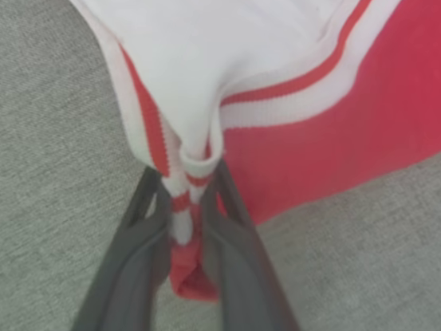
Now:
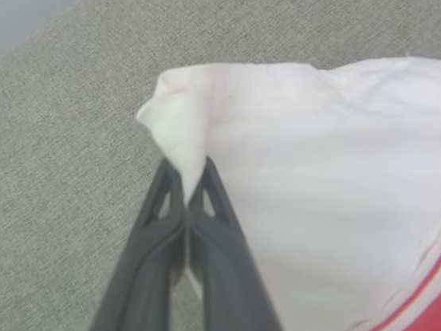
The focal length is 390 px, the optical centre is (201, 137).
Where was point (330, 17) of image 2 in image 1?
out of view
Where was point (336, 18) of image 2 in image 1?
out of view
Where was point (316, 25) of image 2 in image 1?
out of view
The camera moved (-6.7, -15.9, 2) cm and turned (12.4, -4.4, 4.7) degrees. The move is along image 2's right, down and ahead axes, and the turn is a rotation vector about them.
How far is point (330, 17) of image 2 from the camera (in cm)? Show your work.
Match in image 1: out of view, so can't triangulate
Estimated depth ≈ 21.4 cm
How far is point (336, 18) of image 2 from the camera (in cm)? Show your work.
Match in image 1: out of view, so can't triangulate
Estimated depth ≈ 21.3 cm
